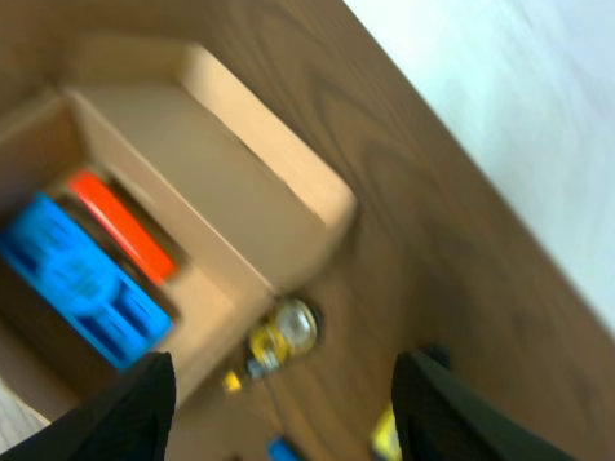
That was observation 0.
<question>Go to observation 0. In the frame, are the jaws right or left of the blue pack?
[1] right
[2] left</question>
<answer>1</answer>
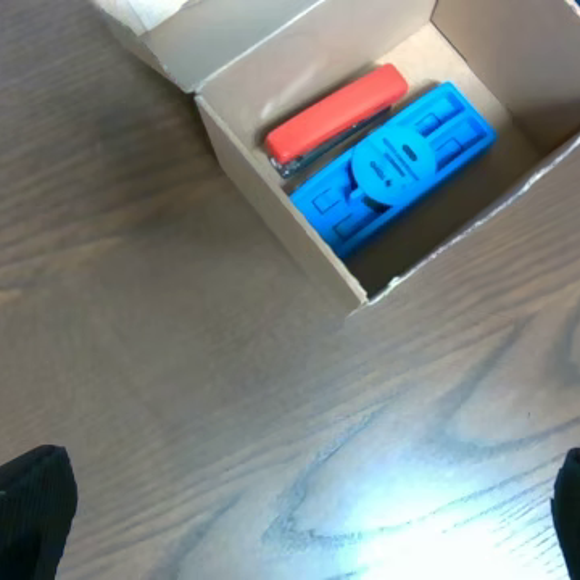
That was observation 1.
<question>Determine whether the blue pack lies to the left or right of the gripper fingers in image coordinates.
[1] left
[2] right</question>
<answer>2</answer>
